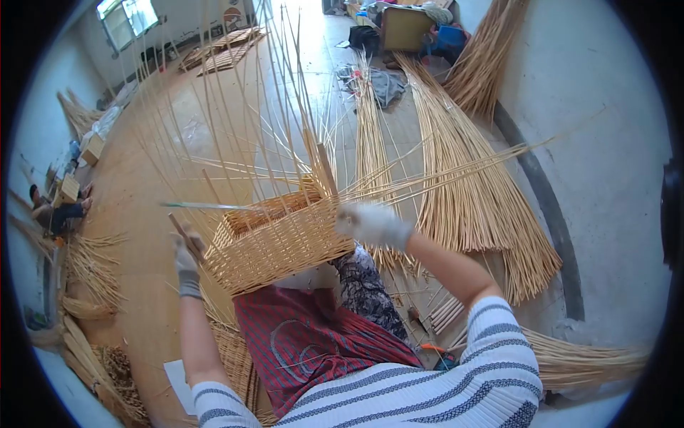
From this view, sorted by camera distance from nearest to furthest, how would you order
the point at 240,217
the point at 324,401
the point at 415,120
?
1. the point at 324,401
2. the point at 240,217
3. the point at 415,120

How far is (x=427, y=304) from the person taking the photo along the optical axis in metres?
0.87

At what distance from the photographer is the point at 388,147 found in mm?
1192

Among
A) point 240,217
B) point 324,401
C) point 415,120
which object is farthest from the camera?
point 415,120

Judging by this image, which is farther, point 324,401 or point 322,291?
point 322,291

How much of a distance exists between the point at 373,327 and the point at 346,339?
7.9 centimetres

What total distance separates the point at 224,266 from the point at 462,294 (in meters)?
0.58

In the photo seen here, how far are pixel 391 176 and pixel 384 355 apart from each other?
872 mm

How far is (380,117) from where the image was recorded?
1285 mm

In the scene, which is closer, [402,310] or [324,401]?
[324,401]

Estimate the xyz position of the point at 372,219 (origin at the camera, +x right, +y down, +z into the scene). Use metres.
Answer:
(0.054, 0.010, 0.403)

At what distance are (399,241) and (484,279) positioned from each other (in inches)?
7.15

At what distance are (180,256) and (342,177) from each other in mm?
858

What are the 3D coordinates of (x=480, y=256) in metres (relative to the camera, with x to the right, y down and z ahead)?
(0.639, 0.198, 0.869)

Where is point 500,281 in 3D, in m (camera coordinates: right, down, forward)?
(0.797, 0.344, 0.864)

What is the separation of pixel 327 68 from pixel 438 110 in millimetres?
1009

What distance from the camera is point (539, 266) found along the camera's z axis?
0.82m

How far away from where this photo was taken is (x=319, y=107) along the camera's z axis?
1.35 metres

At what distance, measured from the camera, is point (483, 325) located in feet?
0.85

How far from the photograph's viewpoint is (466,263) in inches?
13.79

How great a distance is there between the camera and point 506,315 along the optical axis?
0.816ft

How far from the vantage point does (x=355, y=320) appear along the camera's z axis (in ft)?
1.76
